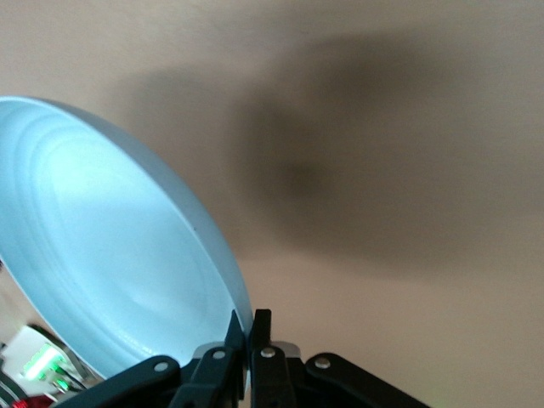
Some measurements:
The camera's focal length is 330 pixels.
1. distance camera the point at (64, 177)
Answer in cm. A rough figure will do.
17
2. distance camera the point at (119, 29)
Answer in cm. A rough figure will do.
28
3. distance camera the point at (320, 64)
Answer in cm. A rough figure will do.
23
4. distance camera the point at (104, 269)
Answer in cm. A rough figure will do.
20
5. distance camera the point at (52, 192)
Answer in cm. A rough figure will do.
18
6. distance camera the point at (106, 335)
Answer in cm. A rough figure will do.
22
